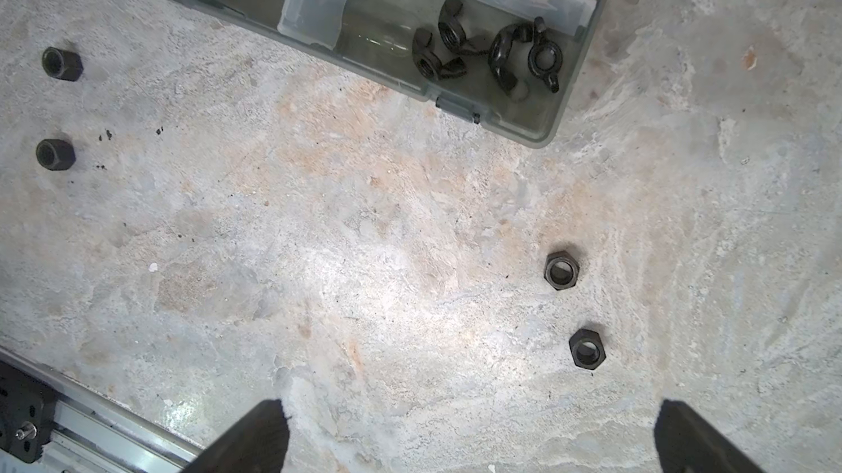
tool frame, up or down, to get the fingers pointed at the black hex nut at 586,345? down
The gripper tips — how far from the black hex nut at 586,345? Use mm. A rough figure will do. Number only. 181
